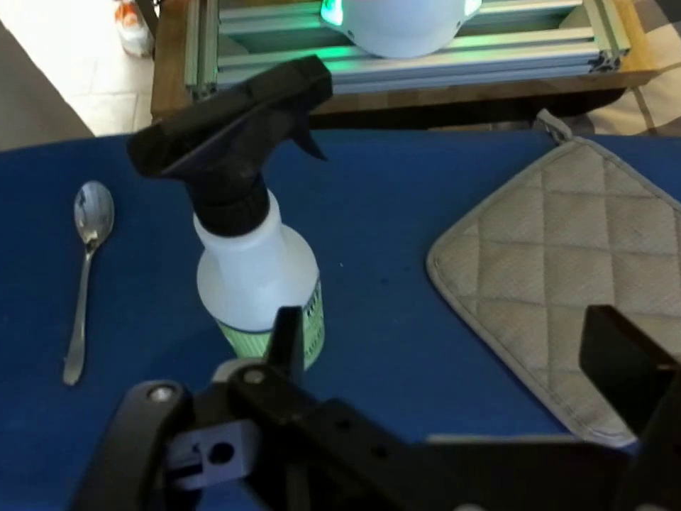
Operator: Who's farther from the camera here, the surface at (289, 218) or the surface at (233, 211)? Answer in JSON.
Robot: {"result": "surface at (289, 218)"}
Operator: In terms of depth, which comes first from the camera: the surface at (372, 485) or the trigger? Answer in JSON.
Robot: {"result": "surface at (372, 485)"}
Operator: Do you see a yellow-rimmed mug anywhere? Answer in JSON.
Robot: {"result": false}
